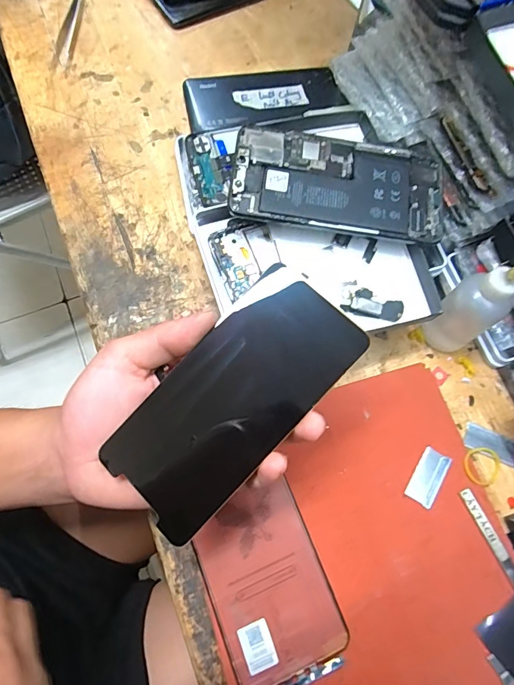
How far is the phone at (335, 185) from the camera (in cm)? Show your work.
Edges: (233, 169), (442, 201)
Actual size parallel to the image plane ≈ 15.4 cm
Apparent size = √((442 − 233)² + (201 − 169)²) = 211 px
Focal length ≈ 410 px
Distance from the camera = focal length × actual size / apparent size = 410 × 15.4 / 211 = 29.9 cm
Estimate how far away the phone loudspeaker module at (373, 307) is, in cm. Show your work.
Edges: (347, 297), (402, 315)
Actual size parallel to the image plane ≈ 4.1 cm
Apparent size = √((402 − 347)² + (315 − 297)²) = 58 px
Distance from the camera = focal length × actual size / apparent size = 410 × 4.1 / 58 = 29.0 cm
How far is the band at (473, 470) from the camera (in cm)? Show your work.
Edges: (484, 447), (484, 488)
Actual size parallel to the image plane ≈ 2.9 cm
Apparent size = 488 − 447 = 41 px
Distance from the camera = focal length × actual size / apparent size = 410 × 2.9 / 41 = 29.0 cm
